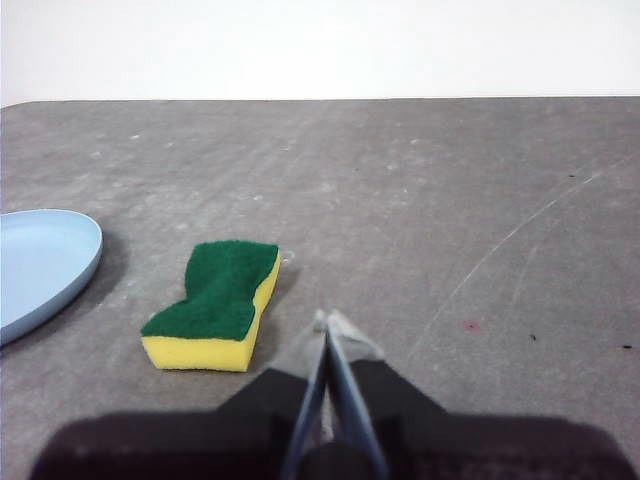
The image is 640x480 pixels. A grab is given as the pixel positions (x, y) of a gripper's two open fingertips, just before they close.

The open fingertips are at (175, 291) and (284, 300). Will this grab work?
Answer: Yes

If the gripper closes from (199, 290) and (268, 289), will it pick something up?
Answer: No

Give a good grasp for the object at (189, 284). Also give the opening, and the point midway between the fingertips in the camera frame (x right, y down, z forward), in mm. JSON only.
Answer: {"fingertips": [[168, 299], [286, 303]], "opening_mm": 89, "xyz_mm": [-74, 45, 327]}

